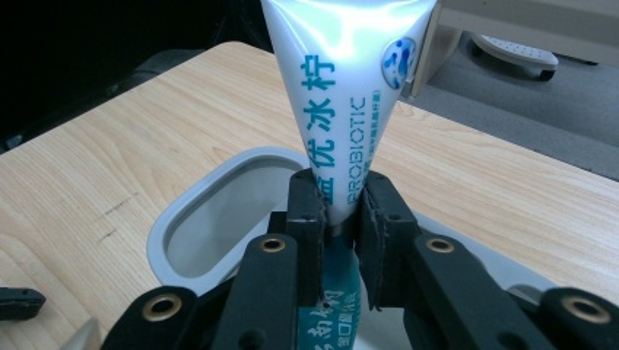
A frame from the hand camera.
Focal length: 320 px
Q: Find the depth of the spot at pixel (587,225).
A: roughly 25.6 cm
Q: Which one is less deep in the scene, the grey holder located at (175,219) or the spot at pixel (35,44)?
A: the grey holder located at (175,219)
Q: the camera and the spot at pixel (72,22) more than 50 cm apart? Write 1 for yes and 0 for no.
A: 1
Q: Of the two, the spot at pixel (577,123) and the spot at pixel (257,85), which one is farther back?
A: the spot at pixel (577,123)
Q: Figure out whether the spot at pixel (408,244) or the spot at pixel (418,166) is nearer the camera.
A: the spot at pixel (408,244)
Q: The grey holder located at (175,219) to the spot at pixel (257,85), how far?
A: roughly 29.7 cm
